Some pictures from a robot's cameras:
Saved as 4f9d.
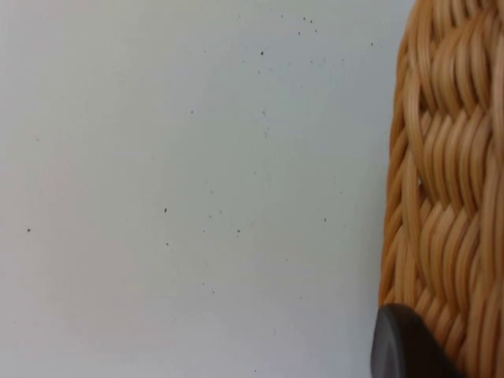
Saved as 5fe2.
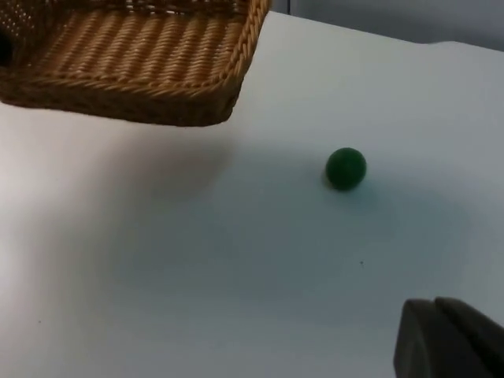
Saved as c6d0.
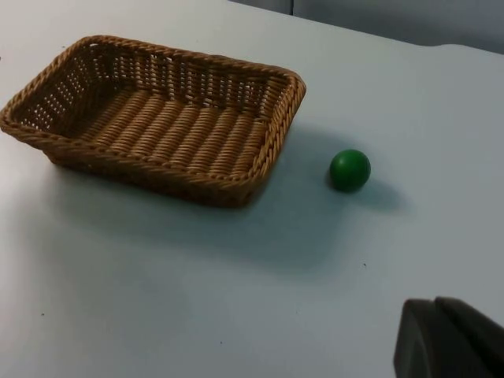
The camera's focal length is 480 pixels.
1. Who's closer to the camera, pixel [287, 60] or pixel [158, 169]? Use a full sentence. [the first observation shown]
Between pixel [287, 60] and pixel [158, 169], the one closer to the camera is pixel [158, 169].
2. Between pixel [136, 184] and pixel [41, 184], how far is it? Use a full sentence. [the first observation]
Pixel [41, 184] and pixel [136, 184] sit about 4 centimeters from each other.
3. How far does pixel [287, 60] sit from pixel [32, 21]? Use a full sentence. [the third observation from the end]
The vector from pixel [32, 21] to pixel [287, 60] has a length of 12 centimeters.
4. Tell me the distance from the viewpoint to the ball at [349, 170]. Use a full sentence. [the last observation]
The camera is separated from the ball at [349, 170] by 49 centimeters.
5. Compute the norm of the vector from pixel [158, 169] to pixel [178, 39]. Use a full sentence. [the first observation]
The segment joining pixel [158, 169] and pixel [178, 39] has a length of 6 centimeters.
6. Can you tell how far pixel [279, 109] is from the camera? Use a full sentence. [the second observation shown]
The distance between the camera and pixel [279, 109] comes out to 62 centimeters.
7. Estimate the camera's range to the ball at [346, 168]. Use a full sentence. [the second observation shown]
The ball at [346, 168] is at a depth of 49 centimeters.
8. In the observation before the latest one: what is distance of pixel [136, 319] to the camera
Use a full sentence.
Pixel [136, 319] has a depth from the camera of 42 centimeters.
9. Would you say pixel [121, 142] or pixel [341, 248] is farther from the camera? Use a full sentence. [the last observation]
Between pixel [121, 142] and pixel [341, 248], the one lying at greater depth is pixel [121, 142].
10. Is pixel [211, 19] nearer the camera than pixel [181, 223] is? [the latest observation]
no
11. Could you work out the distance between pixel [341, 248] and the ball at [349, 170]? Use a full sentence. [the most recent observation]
The 3D distance between pixel [341, 248] and the ball at [349, 170] comes to 8 centimeters.
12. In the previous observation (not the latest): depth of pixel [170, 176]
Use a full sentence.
Measured from the camera, pixel [170, 176] is 54 centimeters away.
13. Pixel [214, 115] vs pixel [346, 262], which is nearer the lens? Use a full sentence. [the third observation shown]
Comparing how far pixel [214, 115] and pixel [346, 262] are from the camera, the nearer is pixel [346, 262].
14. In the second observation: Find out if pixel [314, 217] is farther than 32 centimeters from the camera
yes
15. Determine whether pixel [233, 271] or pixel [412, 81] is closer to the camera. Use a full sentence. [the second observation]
Between pixel [233, 271] and pixel [412, 81], the one more in the foreground is pixel [233, 271].
